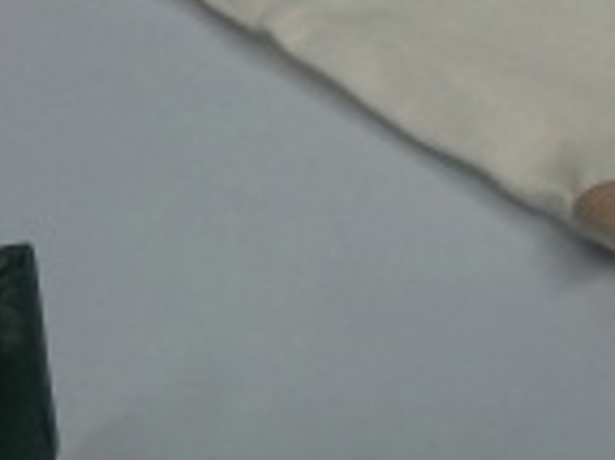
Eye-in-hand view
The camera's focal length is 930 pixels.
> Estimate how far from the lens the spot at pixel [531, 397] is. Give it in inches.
About 6.1 in.
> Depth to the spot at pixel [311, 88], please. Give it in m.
About 0.218 m.
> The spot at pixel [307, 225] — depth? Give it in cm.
About 18.7 cm.
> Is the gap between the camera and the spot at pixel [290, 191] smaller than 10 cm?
No.
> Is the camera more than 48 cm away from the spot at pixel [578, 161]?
No.
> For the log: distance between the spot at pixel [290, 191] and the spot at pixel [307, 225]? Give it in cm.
About 1.1 cm.
